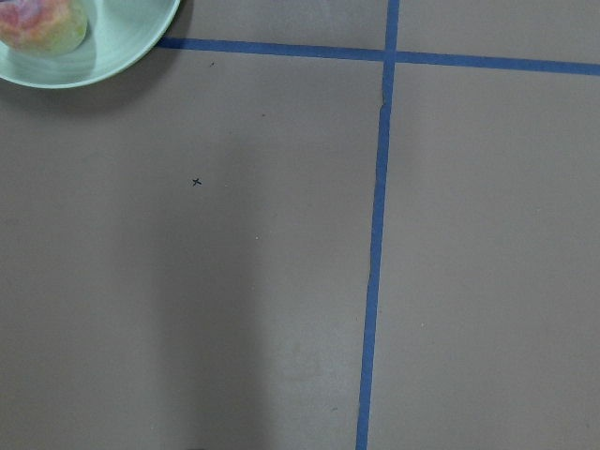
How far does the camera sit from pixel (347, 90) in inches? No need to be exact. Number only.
15

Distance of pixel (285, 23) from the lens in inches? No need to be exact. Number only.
15

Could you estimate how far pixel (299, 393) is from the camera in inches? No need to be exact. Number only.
16

